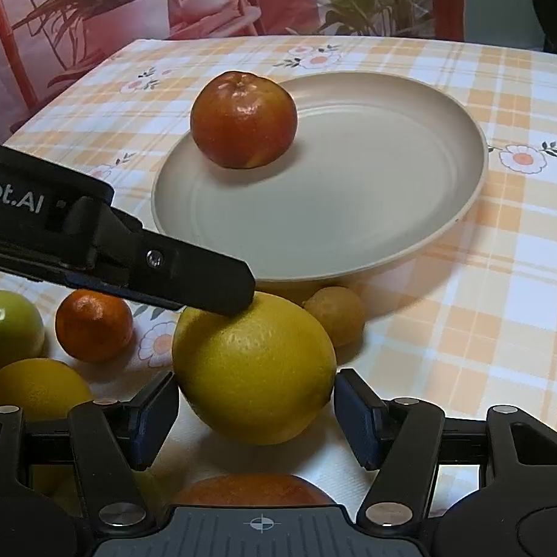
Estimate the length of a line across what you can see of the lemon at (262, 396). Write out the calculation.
True span ≈ 4.1 cm
Opposite edges: (243, 312), (273, 444)
Apparent span = √((273 − 243)² + (444 − 312)²) = 135 px
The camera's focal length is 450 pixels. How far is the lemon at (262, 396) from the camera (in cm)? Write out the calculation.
Distance = focal length × true span ÷ apparent span = 450 × 4.1 ÷ 135 = 13.7 cm
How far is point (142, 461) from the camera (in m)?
0.10
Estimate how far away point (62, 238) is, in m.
0.09
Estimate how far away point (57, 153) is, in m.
0.41
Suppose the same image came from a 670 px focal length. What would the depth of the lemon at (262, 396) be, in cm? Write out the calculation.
Distance = focal length × true span ÷ apparent span = 670 × 4.1 ÷ 135 = 20.3 cm
